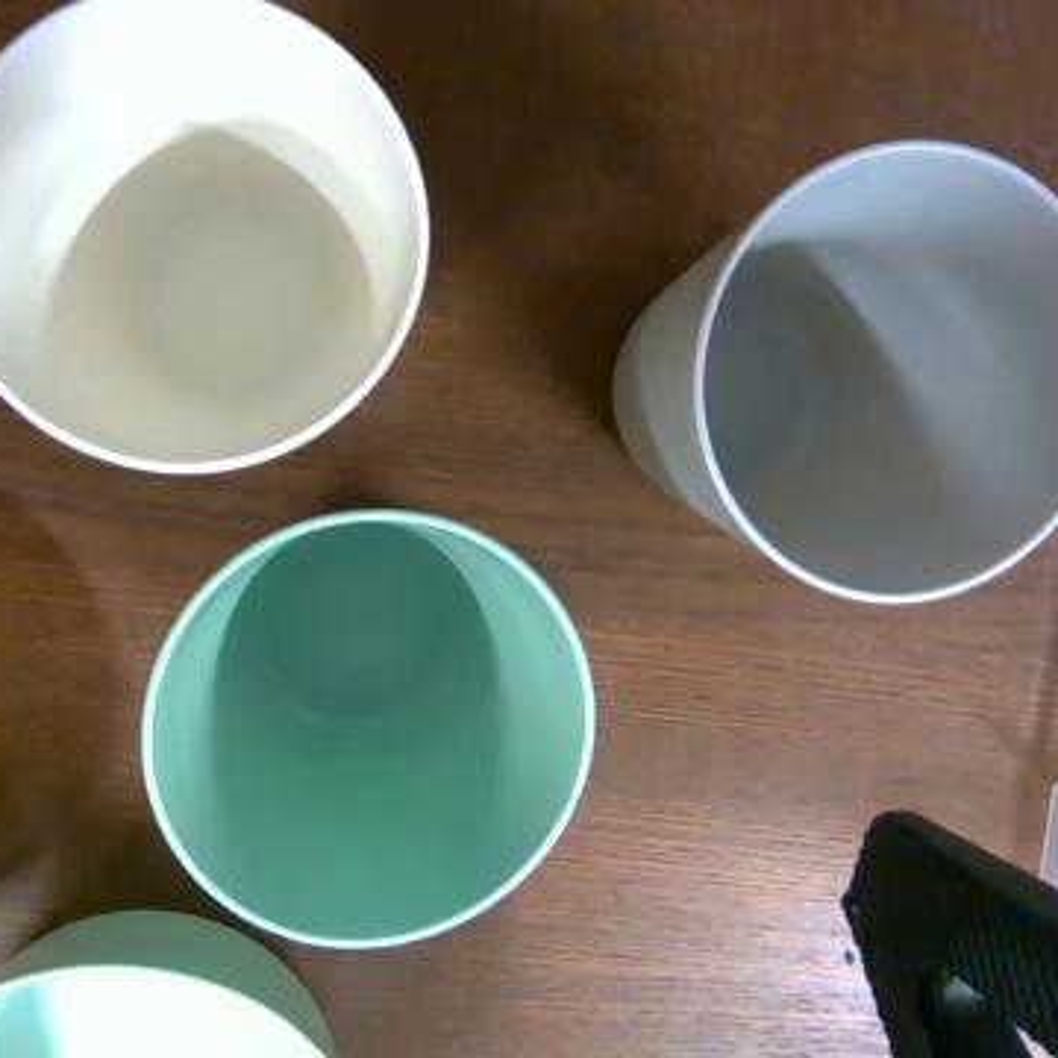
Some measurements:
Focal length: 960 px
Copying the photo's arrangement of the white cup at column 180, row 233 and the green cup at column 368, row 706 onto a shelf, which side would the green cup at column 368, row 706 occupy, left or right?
right
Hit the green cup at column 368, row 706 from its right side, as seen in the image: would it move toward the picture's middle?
no
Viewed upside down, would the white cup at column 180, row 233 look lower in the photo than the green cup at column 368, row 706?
yes
